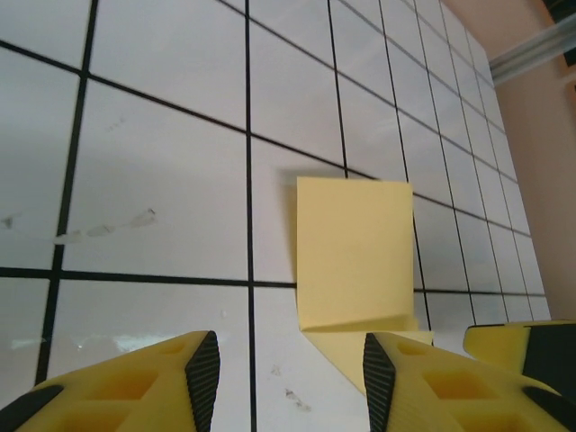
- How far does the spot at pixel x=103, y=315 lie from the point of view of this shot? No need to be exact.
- 16 centimeters or so.
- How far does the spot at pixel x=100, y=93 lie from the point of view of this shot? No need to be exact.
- 18 centimeters or so.
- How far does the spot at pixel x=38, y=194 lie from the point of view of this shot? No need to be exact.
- 15 centimeters or so.
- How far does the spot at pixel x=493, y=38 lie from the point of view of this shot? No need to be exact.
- 71 centimeters or so.
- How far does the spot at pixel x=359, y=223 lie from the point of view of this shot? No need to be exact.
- 25 centimeters or so.
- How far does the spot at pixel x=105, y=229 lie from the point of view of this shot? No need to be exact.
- 17 centimeters or so.
